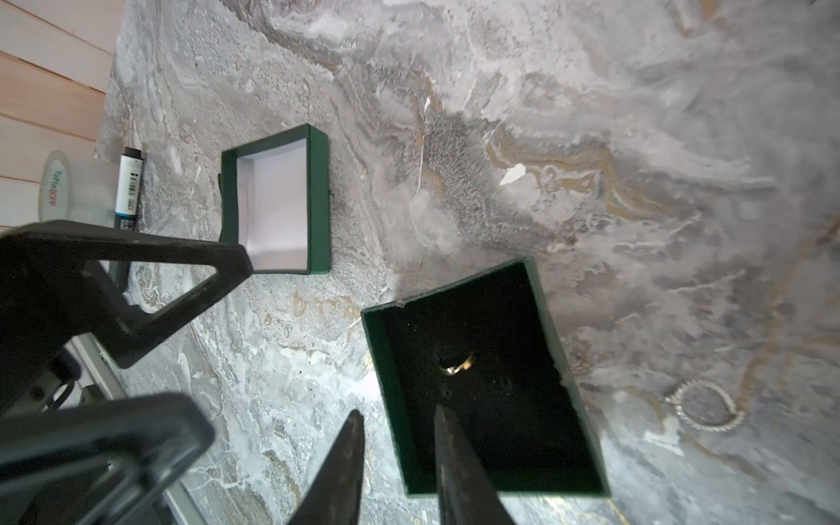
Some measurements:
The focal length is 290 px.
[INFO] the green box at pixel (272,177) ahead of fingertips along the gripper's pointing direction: 15.7 centimeters
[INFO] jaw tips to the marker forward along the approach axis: 24.3 centimeters
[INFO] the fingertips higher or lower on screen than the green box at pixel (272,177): lower
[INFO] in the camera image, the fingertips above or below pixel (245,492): above
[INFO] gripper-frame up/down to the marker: up by 3.8 centimeters
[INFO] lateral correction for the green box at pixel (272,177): left by 9.9 centimeters
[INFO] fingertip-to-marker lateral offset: left by 28.0 centimeters
